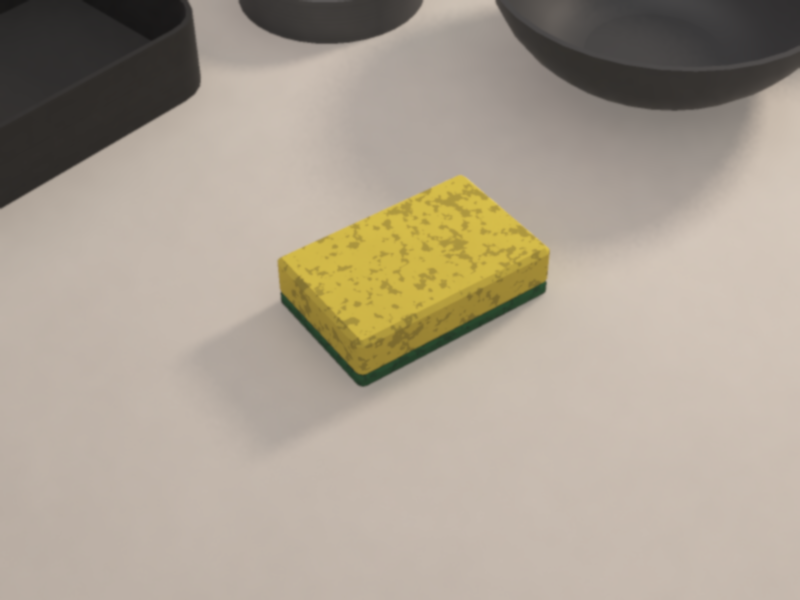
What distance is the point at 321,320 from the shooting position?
0.52m

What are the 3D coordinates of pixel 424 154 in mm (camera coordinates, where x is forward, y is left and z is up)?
(616, -11, 66)

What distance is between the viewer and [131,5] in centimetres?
67.2

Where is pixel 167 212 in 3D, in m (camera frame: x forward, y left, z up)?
(0.588, 0.100, 0.038)

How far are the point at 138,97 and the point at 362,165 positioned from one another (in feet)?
0.35

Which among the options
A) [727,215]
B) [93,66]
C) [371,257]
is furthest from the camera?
[93,66]

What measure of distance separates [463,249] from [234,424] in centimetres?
11.2

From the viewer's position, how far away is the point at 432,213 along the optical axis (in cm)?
55.0

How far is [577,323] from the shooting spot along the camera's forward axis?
21.22 inches

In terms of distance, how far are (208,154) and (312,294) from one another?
5.09 inches

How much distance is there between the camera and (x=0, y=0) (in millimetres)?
690

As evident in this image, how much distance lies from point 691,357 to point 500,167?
0.14 meters

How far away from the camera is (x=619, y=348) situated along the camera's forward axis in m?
0.53

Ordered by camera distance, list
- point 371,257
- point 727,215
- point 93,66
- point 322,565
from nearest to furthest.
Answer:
point 322,565, point 371,257, point 727,215, point 93,66

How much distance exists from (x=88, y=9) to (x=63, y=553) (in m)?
0.34

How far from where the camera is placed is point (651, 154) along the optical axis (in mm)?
615

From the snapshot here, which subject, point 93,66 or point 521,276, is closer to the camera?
point 521,276

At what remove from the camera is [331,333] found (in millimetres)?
515

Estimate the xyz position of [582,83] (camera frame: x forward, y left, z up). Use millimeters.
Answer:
(606, -81, 96)

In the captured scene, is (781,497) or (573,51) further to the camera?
(573,51)

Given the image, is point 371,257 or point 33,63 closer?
point 371,257

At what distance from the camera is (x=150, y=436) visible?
0.50 m

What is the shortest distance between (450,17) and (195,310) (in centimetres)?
23.7
